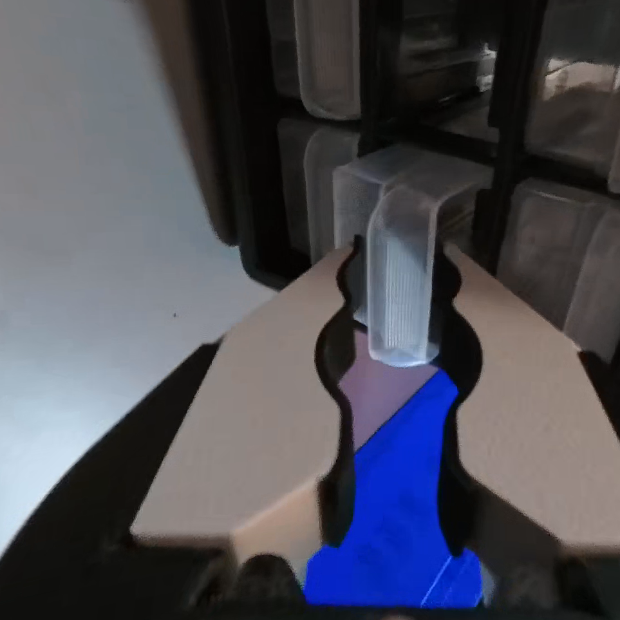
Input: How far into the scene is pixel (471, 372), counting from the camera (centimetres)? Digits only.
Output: 9.7
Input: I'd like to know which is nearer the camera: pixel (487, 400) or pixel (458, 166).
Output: pixel (487, 400)
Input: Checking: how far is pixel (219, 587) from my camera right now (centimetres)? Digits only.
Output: 6.6
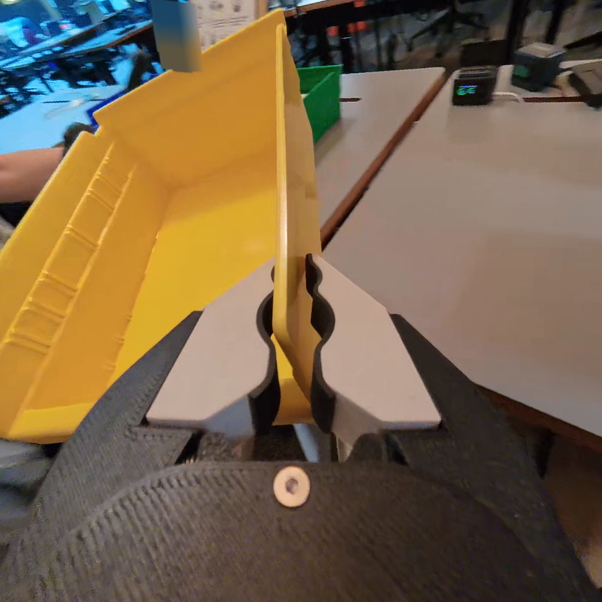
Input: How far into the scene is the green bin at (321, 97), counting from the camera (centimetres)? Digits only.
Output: 60.3
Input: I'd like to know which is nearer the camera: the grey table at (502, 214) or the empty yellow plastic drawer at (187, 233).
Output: empty yellow plastic drawer
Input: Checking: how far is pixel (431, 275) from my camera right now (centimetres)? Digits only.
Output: 38.8
